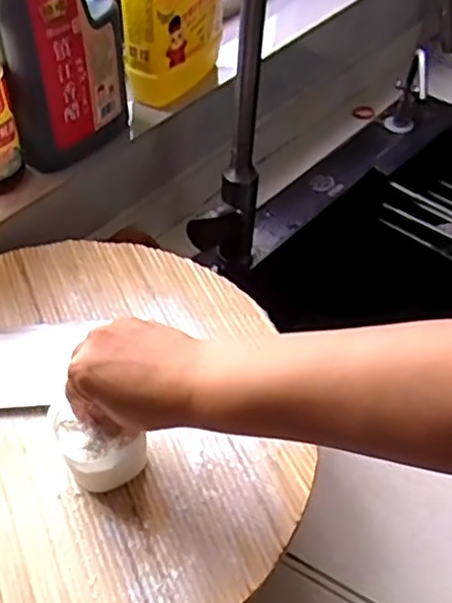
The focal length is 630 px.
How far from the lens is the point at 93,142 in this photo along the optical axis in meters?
0.803

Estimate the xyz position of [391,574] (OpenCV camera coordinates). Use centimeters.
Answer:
(15.4, 25.7, 58.0)

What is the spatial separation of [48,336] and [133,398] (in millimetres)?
243

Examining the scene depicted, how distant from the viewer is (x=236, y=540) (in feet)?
1.514

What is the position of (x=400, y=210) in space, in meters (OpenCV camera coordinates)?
(0.277, -0.137, 1.100)

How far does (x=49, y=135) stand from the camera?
2.416 ft

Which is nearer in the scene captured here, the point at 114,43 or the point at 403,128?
the point at 114,43

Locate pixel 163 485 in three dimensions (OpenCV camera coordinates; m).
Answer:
(-0.051, 0.151, 0.493)

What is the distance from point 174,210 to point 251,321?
15.02 inches

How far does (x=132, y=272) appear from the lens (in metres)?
0.676

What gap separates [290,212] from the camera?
996mm

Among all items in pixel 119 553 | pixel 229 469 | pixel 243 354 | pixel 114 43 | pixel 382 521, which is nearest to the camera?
pixel 243 354

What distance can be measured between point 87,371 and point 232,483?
17.5 cm

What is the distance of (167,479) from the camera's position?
497mm

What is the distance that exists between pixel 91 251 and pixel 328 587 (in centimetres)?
41.6

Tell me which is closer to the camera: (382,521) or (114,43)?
(382,521)

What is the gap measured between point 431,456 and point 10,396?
1.184 feet

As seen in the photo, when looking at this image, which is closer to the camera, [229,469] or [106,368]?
[106,368]

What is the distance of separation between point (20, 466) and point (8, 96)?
15.96 inches

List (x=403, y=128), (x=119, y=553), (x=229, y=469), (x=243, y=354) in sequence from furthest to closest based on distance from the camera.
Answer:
1. (x=403, y=128)
2. (x=229, y=469)
3. (x=119, y=553)
4. (x=243, y=354)

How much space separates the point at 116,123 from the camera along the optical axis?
820mm

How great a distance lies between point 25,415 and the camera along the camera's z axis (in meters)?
0.532

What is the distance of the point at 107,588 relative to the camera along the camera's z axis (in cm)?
42.9
